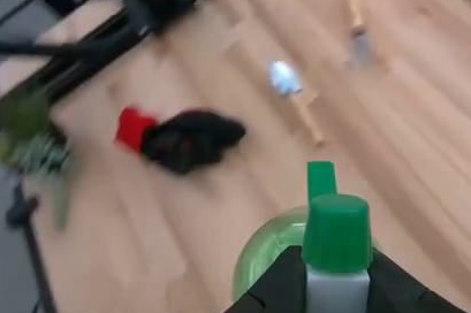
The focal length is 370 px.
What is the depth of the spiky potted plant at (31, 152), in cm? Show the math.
Physical size: about 19.2 cm
Edge pixels: (4, 98), (66, 221)
Size in the image = sqrt((66 - 4)^2 + (221 - 98)^2) = 138 px
Depth = focal length * physical size / size in the image = 370 * 19.2 / 138 = 51.5 cm
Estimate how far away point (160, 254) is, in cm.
49.9
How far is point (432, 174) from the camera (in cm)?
43.7
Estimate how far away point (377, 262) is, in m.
0.090
